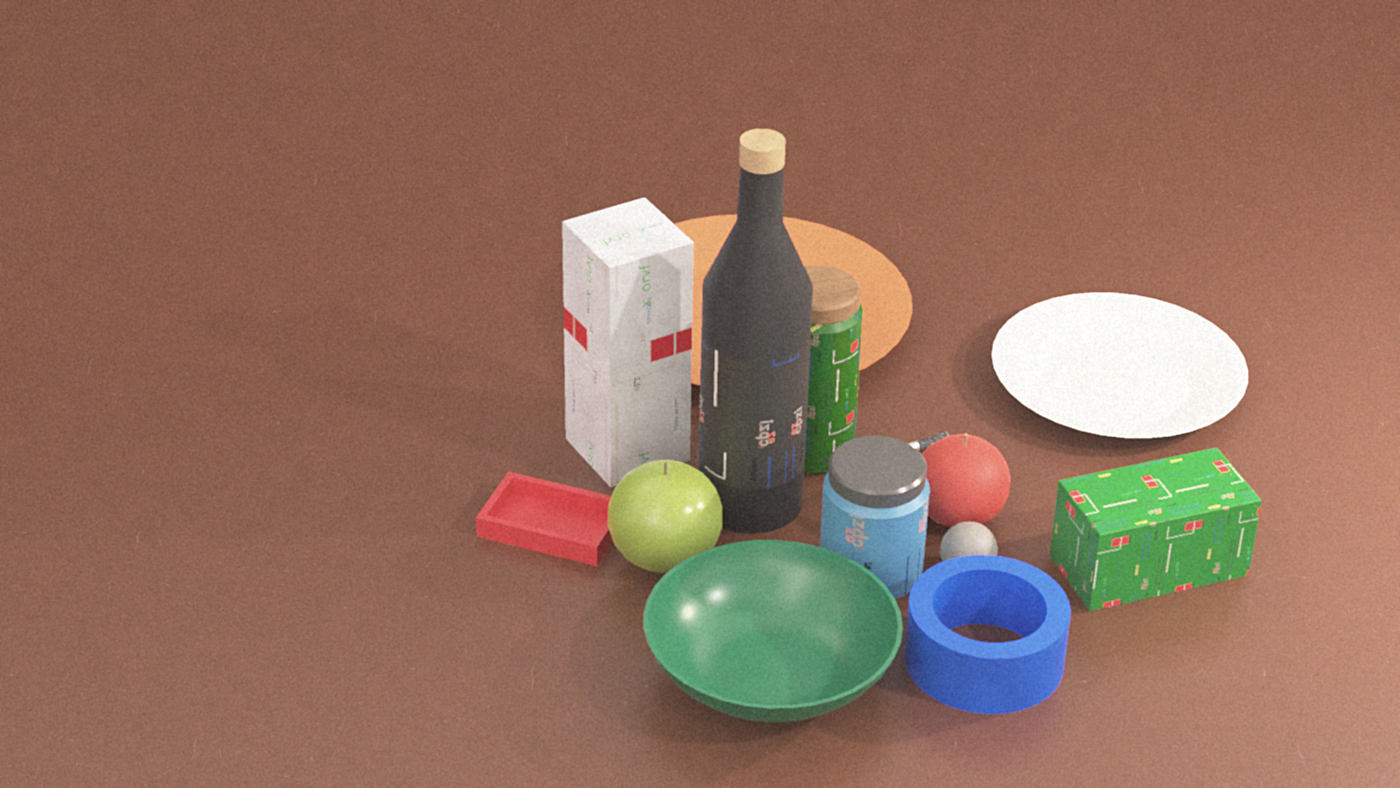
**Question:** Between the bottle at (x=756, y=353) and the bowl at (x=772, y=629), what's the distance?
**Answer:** 0.6 feet

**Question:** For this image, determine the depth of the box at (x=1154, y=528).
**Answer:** 5.9 feet

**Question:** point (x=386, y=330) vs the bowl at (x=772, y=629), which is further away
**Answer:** point (x=386, y=330)

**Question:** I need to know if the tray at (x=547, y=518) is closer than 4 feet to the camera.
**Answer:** no

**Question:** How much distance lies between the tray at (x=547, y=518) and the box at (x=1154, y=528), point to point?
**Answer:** 1.4 feet

